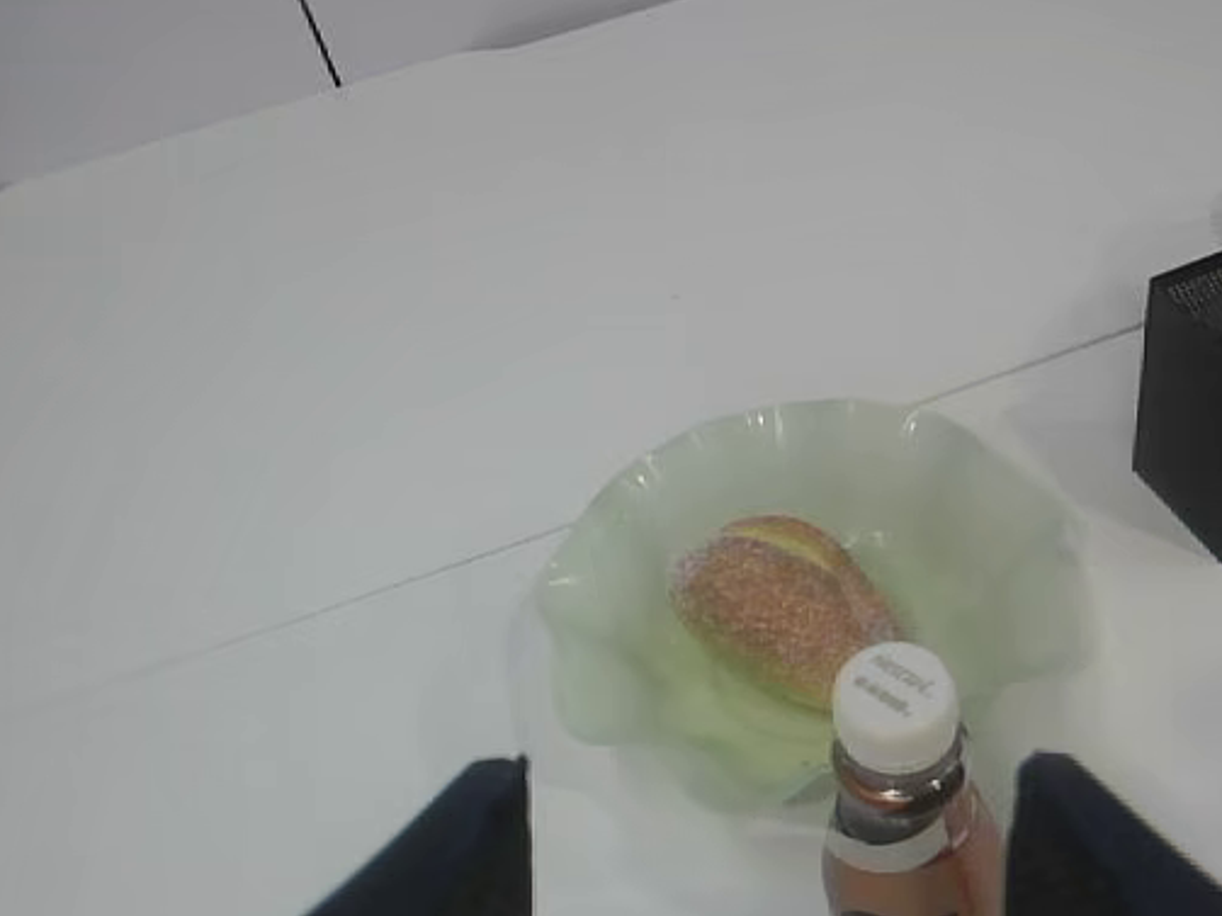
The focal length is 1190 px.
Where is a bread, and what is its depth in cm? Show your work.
Pixel: (773, 591)
Edges: (730, 657), (842, 549)
Apparent size = √((842 − 730)² + (657 − 549)²) = 156 px
Physical size ≈ 6.3 cm
Distance = focal length × physical size ÷ apparent size = 1190 × 6.3 ÷ 156 = 48.1 cm
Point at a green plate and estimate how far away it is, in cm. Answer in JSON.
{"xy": [955, 535], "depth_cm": 52.3}
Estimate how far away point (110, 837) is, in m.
0.520
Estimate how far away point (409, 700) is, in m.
0.545
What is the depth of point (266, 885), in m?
0.489
